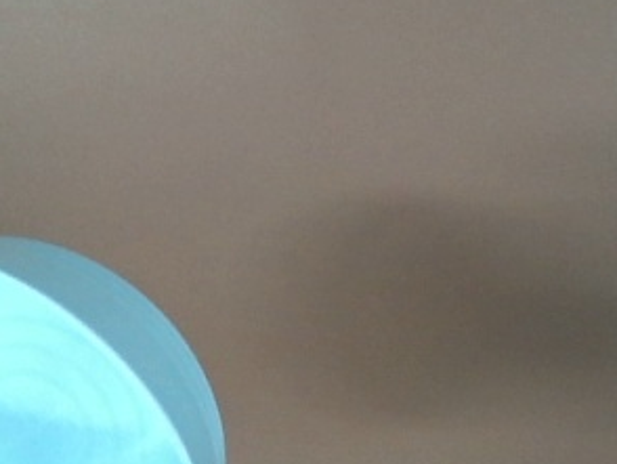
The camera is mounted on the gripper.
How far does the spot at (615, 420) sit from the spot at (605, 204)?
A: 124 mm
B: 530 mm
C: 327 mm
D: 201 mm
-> A
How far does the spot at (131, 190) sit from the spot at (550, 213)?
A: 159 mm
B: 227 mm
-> B
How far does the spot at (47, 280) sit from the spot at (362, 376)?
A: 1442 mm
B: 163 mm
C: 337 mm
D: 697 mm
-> C
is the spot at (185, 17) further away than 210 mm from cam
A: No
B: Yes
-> B
